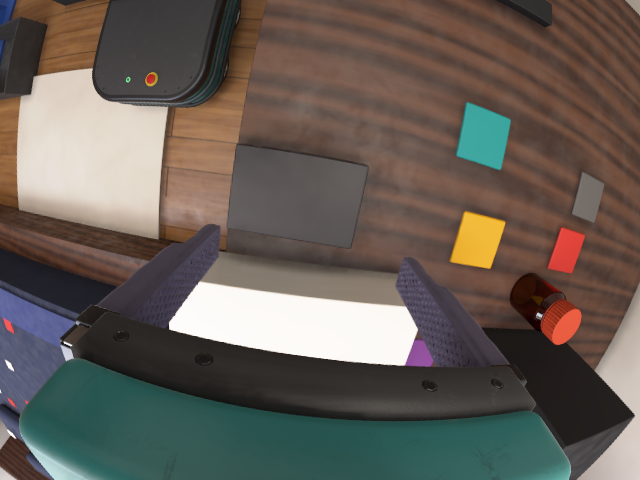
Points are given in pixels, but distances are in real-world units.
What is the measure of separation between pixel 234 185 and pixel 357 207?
170 mm

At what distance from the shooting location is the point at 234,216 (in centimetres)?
40.8

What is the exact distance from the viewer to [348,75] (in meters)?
0.386

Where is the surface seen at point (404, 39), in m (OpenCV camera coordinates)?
(0.125, -0.297, 0.367)

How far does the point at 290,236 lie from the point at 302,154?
11.4 centimetres

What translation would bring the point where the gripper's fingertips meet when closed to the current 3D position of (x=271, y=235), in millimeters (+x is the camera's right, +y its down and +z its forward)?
(-61, -18, 210)

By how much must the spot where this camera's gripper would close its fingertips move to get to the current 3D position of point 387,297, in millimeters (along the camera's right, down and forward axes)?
(98, 66, 191)

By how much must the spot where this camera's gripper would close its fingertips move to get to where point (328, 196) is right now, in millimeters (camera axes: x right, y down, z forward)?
(18, -70, 194)

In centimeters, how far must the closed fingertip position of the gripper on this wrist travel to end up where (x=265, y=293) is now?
18.0

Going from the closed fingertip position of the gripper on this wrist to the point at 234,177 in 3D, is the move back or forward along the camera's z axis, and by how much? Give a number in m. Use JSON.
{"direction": "forward", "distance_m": 0.183}

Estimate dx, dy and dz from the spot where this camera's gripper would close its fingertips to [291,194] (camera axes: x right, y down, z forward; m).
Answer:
(-0.032, -0.073, 0.192)

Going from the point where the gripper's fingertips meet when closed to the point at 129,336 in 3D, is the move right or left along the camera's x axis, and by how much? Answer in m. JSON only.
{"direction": "left", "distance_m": 0.043}

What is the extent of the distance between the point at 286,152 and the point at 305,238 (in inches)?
4.76

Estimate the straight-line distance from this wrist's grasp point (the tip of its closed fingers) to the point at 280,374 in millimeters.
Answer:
142

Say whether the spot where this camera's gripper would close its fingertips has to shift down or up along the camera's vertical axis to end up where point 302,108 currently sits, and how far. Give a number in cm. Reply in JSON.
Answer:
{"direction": "up", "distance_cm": 19.8}

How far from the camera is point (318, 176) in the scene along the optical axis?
393mm

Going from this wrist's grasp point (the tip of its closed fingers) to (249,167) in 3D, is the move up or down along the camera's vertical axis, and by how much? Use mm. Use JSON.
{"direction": "up", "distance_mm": 108}

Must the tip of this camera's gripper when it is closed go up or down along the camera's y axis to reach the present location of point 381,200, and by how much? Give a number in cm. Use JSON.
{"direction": "up", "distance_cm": 7.1}

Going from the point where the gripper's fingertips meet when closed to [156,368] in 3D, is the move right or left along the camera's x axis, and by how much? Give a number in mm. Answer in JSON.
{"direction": "left", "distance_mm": 32}

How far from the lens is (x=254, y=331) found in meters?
0.386
